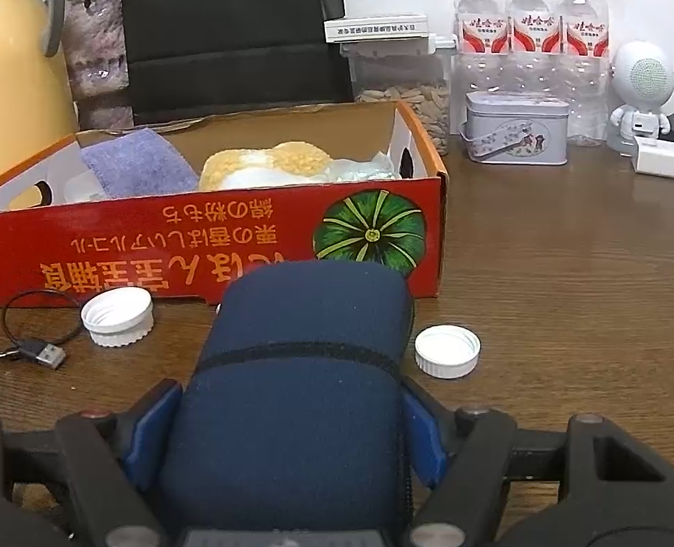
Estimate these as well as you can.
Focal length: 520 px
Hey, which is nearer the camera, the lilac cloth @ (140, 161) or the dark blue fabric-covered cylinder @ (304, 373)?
dark blue fabric-covered cylinder
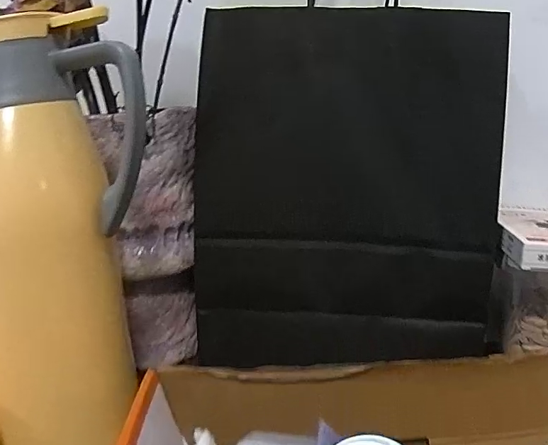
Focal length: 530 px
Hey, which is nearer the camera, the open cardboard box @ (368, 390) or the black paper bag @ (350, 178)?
open cardboard box
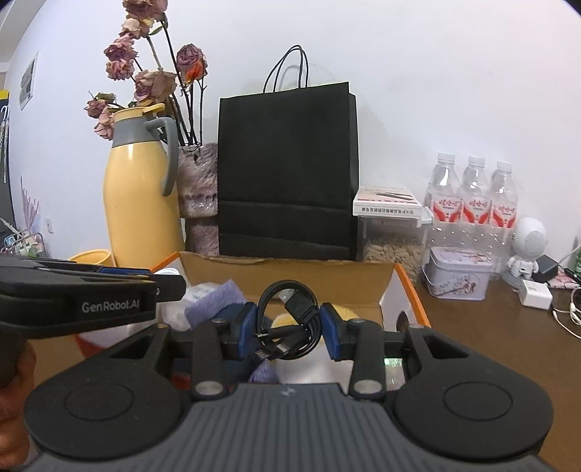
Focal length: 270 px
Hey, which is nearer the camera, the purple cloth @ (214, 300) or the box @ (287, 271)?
purple cloth
